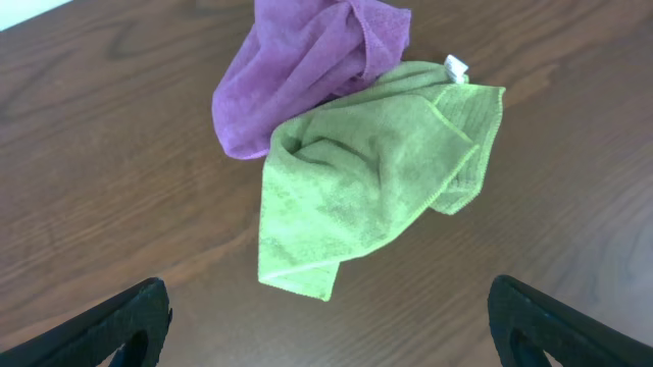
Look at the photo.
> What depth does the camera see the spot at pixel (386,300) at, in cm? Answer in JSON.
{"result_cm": 28.0}
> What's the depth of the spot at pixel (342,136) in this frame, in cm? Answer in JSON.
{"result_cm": 27.9}
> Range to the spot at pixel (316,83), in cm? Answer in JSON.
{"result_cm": 30.0}
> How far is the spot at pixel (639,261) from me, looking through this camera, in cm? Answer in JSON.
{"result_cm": 28.1}
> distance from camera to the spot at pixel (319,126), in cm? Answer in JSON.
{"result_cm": 28.4}
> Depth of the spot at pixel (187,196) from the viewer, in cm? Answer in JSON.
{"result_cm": 30.9}
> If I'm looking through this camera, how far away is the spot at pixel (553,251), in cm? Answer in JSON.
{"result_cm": 28.5}
